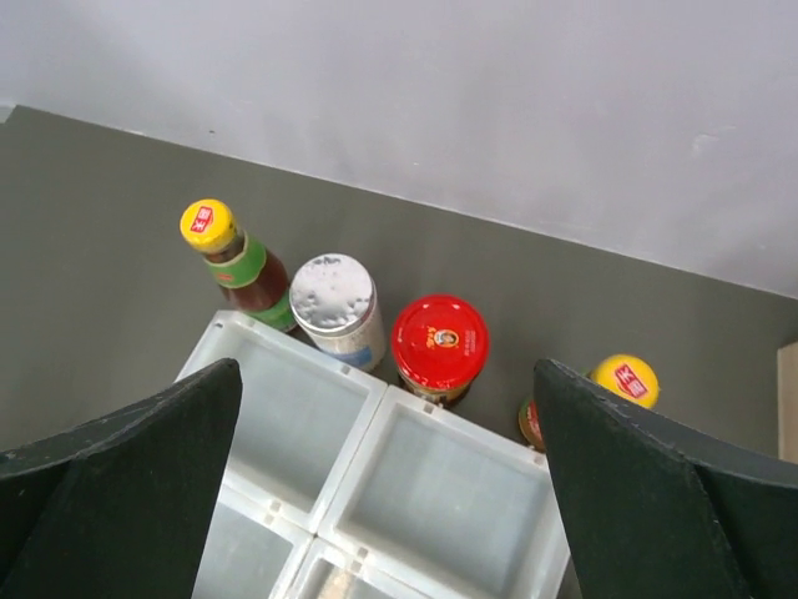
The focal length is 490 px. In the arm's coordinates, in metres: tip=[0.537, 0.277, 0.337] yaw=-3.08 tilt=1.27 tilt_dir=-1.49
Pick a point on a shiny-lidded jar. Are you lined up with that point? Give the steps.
Shiny-lidded jar: pixel (439, 342)
Going straight down, the gripper lands at: (403, 461)
Error right in the image: about 0.027 m
Error up in the image: about 0.064 m
Image right, in the arm's axes = (cos(yaw), sin(yaw)) = (cos(-3.08), sin(-3.08)) = (-0.998, -0.062)
Image up, in the arm's axes = (-sin(yaw), cos(yaw)) = (0.062, -0.998)
Move = error right * image right + error up * image up = 0.027 * (-0.998, -0.062) + 0.064 * (0.062, -0.998) = (-0.023, -0.066) m
Target = tip + move = (0.537, 0.277) + (-0.023, -0.066) = (0.514, 0.211) m
Length of the move = sqrt((-0.023)^2 + (-0.066)^2) = 0.070 m
Lined up (within 0.02 m)? 0.070 >= 0.02, so no
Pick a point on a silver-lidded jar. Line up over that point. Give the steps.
Silver-lidded jar: pixel (333, 293)
Going straight down, the gripper lands at: (403, 461)
Error right in the image: about -0.044 m
Error up in the image: about 0.094 m
Image right, in the arm's axes = (cos(yaw), sin(yaw)) = (cos(-3.08), sin(-3.08)) = (-0.998, -0.062)
Image up, in the arm's axes = (-sin(yaw), cos(yaw)) = (0.062, -0.998)
Move = error right * image right + error up * image up = -0.044 * (-0.998, -0.062) + 0.094 * (0.062, -0.998) = (0.050, -0.091) m
Target = tip + move = (0.537, 0.277) + (0.050, -0.091) = (0.587, 0.186) m
Length of the move = sqrt(0.050^2 + (-0.091)^2) = 0.104 m
Lined up already (within 0.02 m)? 0.104 >= 0.02, so no
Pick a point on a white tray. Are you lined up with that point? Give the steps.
White tray: pixel (308, 404)
Going straight down, the gripper lands at: (403, 461)
Error right in the image: about -0.087 m
Error up in the image: about 0.049 m
Image right, in the arm's axes = (cos(yaw), sin(yaw)) = (cos(-3.08), sin(-3.08)) = (-0.998, -0.062)
Image up, in the arm's axes = (-sin(yaw), cos(yaw)) = (0.062, -0.998)
Move = error right * image right + error up * image up = -0.087 * (-0.998, -0.062) + 0.049 * (0.062, -0.998) = (0.090, -0.044) m
Target = tip + move = (0.537, 0.277) + (0.090, -0.044) = (0.627, 0.233) m
Length of the move = sqrt(0.090^2 + (-0.044)^2) = 0.100 m
Lined up (within 0.02 m)? 0.100 >= 0.02, so no
